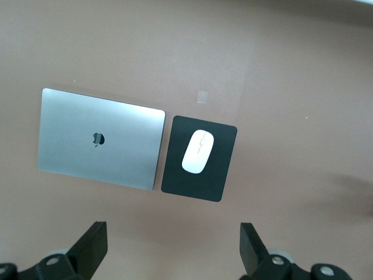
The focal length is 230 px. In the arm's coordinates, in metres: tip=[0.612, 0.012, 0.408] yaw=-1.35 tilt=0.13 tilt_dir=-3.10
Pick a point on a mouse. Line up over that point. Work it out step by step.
Mouse: at (198, 152)
Where the gripper would land: (188, 131)
Offset right in the image ≈ 0.025 m
Offset up in the image ≈ -0.048 m
Image right, in the arm's axes = (cos(yaw), sin(yaw)) = (cos(-1.35), sin(-1.35)) = (0.219, -0.976)
Image up, in the arm's axes = (-sin(yaw), cos(yaw)) = (0.976, 0.219)
Move = offset right × image right + offset up × image up = 0.025 × (0.219, -0.976) + (-0.048) × (0.976, 0.219) = (-0.041, -0.035) m
Goal = tip + move = (0.612, 0.012) + (-0.041, -0.035) = (0.571, -0.023) m
Distance to move = √((-0.041)² + (-0.035)²) = 0.054 m
Lined up before moving (within 0.02 m)? 0.054 ≥ 0.02, so no
